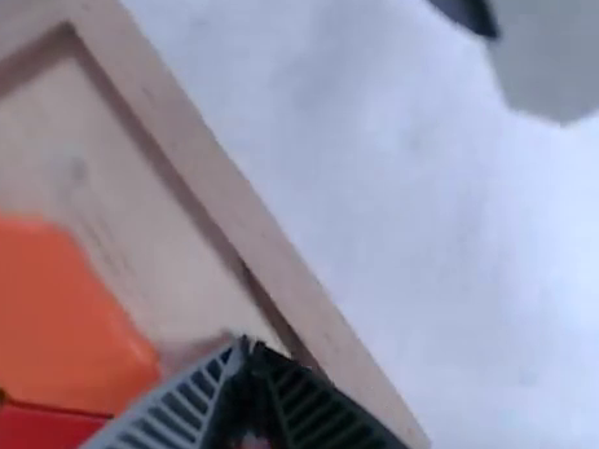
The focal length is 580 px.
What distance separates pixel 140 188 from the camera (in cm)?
11.6

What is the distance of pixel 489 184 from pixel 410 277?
26mm

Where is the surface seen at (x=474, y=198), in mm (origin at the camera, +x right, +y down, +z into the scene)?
(37, -5, 125)

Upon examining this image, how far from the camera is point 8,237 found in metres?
0.111

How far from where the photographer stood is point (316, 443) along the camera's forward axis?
9.3cm

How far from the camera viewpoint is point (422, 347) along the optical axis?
127 mm

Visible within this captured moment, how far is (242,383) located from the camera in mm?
111

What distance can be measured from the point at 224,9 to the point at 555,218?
8.2 cm

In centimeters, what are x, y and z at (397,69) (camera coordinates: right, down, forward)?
(2.0, -3.2, 12.1)

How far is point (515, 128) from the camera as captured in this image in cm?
12.5

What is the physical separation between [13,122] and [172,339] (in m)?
0.052

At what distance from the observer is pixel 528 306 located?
0.422 feet

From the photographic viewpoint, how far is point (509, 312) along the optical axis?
5.05 inches

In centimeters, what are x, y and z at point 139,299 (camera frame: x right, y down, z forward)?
(-3.3, 1.5, 11.8)

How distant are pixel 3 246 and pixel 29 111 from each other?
1.03 inches

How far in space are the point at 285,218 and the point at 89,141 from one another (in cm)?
4.1

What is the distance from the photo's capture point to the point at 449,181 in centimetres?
12.4

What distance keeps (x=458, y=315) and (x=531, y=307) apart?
0.054ft
